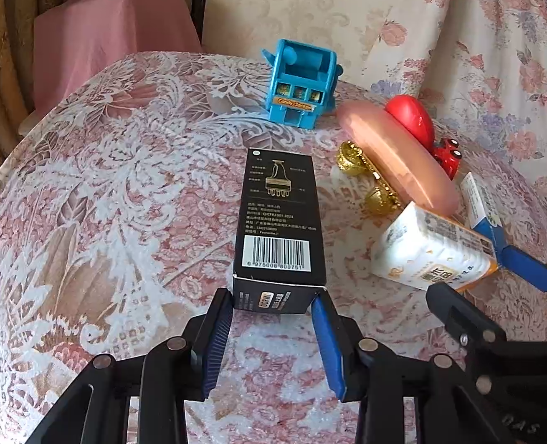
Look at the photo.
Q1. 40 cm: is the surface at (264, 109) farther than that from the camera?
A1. No

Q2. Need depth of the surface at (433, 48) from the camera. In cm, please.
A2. Maybe 34.7 cm.

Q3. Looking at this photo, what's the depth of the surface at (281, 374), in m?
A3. Somewhere near 0.112 m.

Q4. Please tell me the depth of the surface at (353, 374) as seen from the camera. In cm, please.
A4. Its depth is about 6.5 cm.

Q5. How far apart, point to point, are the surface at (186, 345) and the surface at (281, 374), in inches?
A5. Approximately 2.5 in.

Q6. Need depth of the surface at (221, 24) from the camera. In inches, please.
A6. I'd say 21.0 in.

